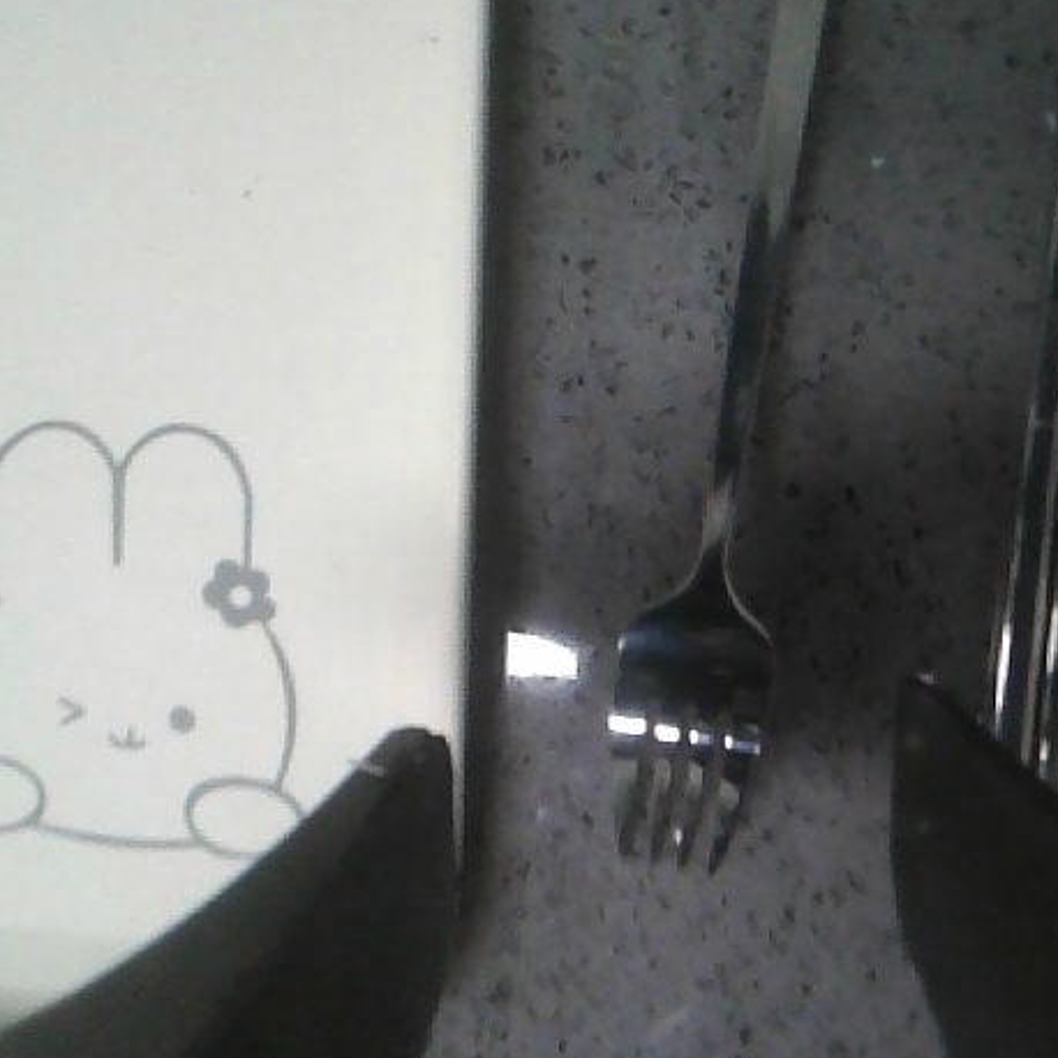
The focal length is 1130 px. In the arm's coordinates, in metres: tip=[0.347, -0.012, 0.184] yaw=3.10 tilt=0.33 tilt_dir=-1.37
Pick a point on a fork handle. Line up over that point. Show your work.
Fork handle: at (786, 98)
Spot straight below the gripper: (715, 676)
Gap right in the image ≈ 0.012 m
Gap up in the image ≈ 0.090 m
Image right, in the arm's axes = (cos(yaw), sin(yaw)) = (cos(3.10), sin(3.10)) = (-0.999, 0.042)
Image up, in the arm's axes = (-sin(yaw), cos(yaw)) = (-0.042, -0.999)
Move = gap right * image right + gap up * image up = 0.012 * (-0.999, 0.042) + 0.090 * (-0.042, -0.999) = (-0.016, -0.089) m
Goal = tip + move = (0.347, -0.012) + (-0.016, -0.089) = (0.331, -0.101) m
Length of the move = sqrt((-0.016)^2 + (-0.089)^2) = 0.090 m
Lined up already (within 0.02 m)? 0.090 >= 0.02, so no
